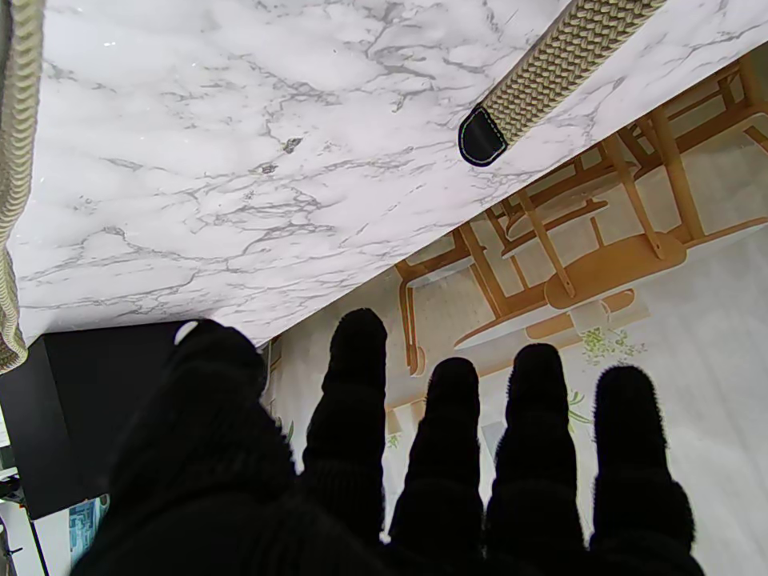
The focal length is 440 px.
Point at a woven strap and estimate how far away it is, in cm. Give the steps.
Location: (574, 58)
Edge pixels: (534, 46), (575, 89)
Span in the image = √((575 - 534)² + (89 - 46)²) = 59 px
True span ≈ 3.2 cm
Depth = focal length · true span / span in the image = 440 · 3.2 / 59 = 23.9 cm
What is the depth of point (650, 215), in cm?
56.3
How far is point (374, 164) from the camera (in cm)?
29.9
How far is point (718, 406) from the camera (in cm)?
51.1
